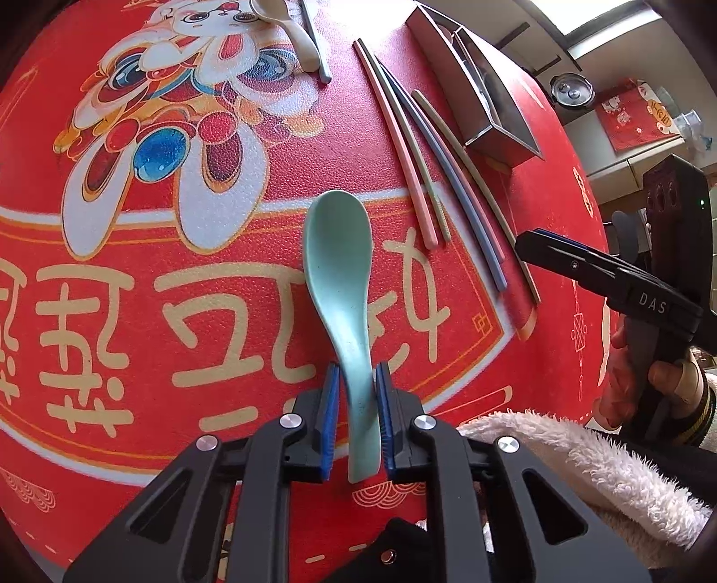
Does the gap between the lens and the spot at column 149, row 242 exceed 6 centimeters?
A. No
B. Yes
B.
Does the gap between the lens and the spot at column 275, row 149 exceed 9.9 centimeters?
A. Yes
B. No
A.
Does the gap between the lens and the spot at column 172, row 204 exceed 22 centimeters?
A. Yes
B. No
B.
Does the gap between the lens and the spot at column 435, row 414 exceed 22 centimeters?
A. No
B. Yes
A.
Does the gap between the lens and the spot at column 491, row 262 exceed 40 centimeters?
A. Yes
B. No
B.
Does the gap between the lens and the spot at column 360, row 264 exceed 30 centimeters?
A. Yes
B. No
B.
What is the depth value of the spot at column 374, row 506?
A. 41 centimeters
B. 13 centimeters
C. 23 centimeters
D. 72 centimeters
B.
